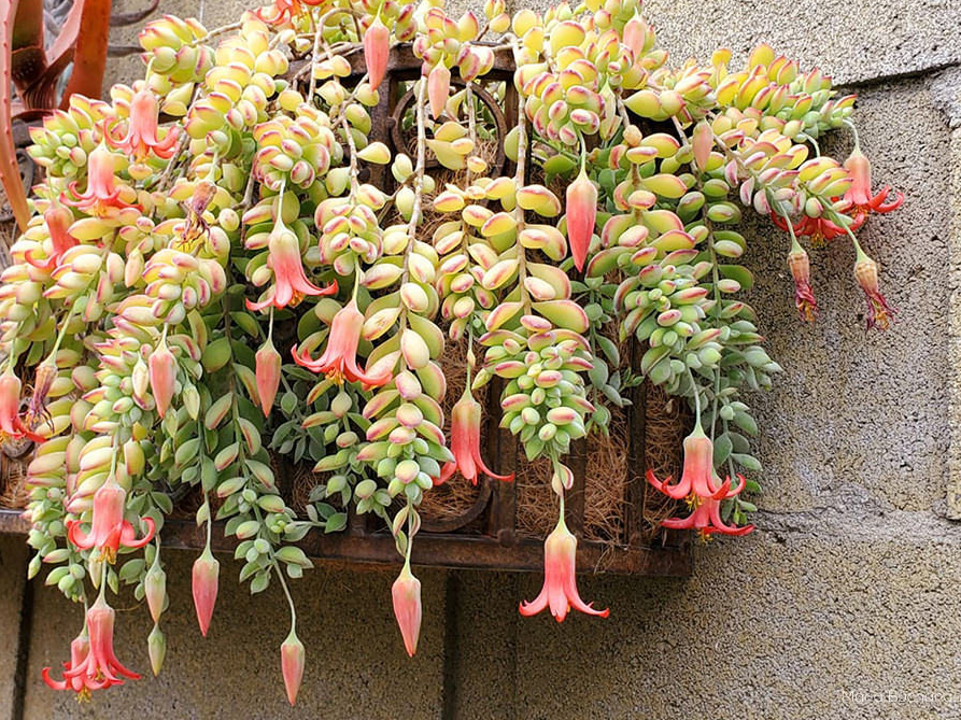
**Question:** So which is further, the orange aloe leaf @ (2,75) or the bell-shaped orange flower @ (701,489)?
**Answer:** The orange aloe leaf

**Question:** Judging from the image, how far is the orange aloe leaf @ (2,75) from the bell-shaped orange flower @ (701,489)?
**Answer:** 379 mm

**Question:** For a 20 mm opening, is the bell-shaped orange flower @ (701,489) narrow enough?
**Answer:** Nope

